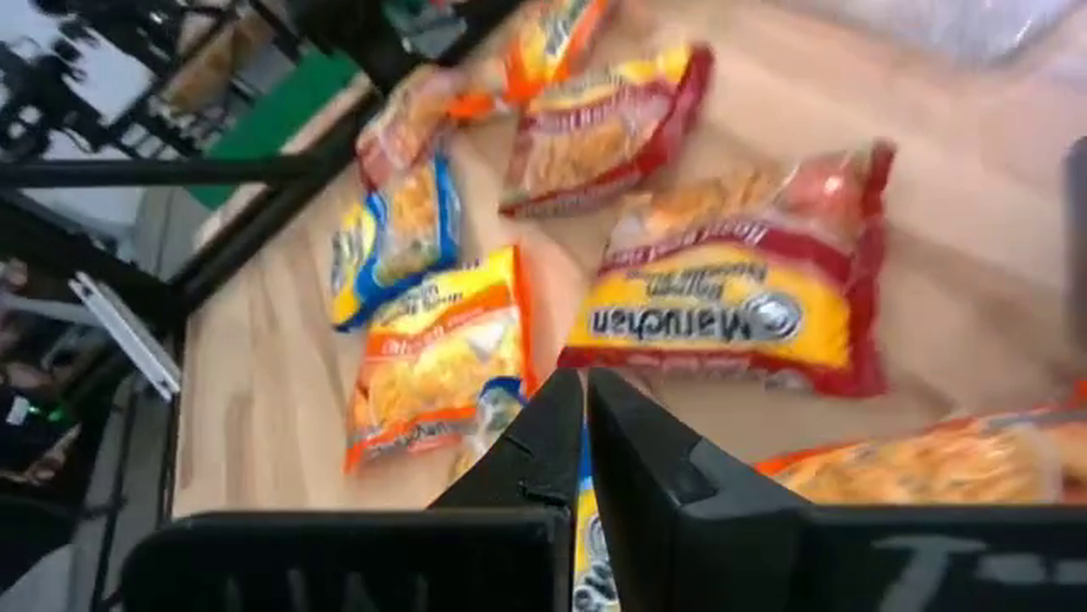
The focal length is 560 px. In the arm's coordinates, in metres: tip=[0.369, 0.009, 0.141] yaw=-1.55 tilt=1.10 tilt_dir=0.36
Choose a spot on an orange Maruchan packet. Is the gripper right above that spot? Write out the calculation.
Orange Maruchan packet: pixel (447, 342)
Where the gripper would land: (780, 548)
Error right in the picture ~ -0.145 m
Error up in the picture ~ 0.121 m
Picture right, in the arm's axes = (cos(yaw), sin(yaw)) = (cos(-1.55), sin(-1.55)) = (0.021, -1.000)
Picture up, in the arm's axes = (-sin(yaw), cos(yaw)) = (1.000, 0.021)
Move = error right * picture right + error up * picture up = -0.145 * (0.021, -1.000) + 0.121 * (1.000, 0.021) = (0.118, 0.148) m
Goal = tip + move = (0.369, 0.009) + (0.118, 0.148) = (0.487, 0.157) m
Length of the move = sqrt(0.118**2 + 0.148**2) = 0.189 m
Lined up (within 0.02 m)? 0.189 >= 0.02, so no
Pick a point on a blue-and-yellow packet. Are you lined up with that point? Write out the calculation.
Blue-and-yellow packet: pixel (398, 237)
Where the gripper would land: (780, 548)
Error right in the picture ~ -0.194 m
Error up in the picture ~ 0.221 m
Picture right, in the arm's axes = (cos(yaw), sin(yaw)) = (cos(-1.55), sin(-1.55)) = (0.021, -1.000)
Picture up, in the arm's axes = (-sin(yaw), cos(yaw)) = (1.000, 0.021)
Move = error right * picture right + error up * picture up = -0.194 * (0.021, -1.000) + 0.221 * (1.000, 0.021) = (0.217, 0.199) m
Goal = tip + move = (0.369, 0.009) + (0.217, 0.199) = (0.586, 0.208) m
Length of the move = sqrt(0.217**2 + 0.199**2) = 0.294 m
Lined up (within 0.02 m)? 0.294 >= 0.02, so no
